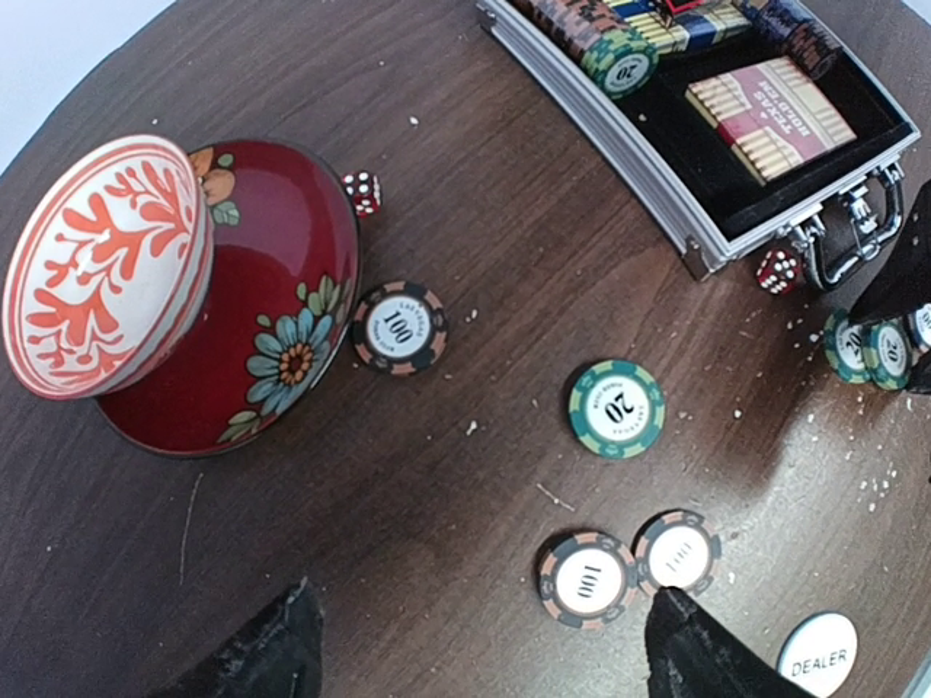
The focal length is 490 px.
which direction should the robot hand go, and how much, to face the red-yellow card box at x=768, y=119 straight on
Options: 14.8 cm to the left / 11.9 cm up | 14.8 cm to the left / 11.9 cm down | 14.8 cm to the right / 11.9 cm down | 14.8 cm to the right / 11.9 cm up
Answer: 14.8 cm to the right / 11.9 cm up
What lateral offset do the fingertips have to make up to be aligned with the red die?
Options: 5.5 cm to the right | 5.5 cm to the left
Answer: 5.5 cm to the left
How much more forward travel do the fingers need to be level with the red die?
Options: 15.6 cm | 28.5 cm
Answer: 15.6 cm
What vertical correction in the tool frame aligns the tool tip with the red die?
Options: 7.2 cm up | 7.2 cm down
Answer: 7.2 cm up
How far must you still advance to be level with the red-yellow card box?
Options: 17.4 cm | 9.1 cm
Answer: 17.4 cm
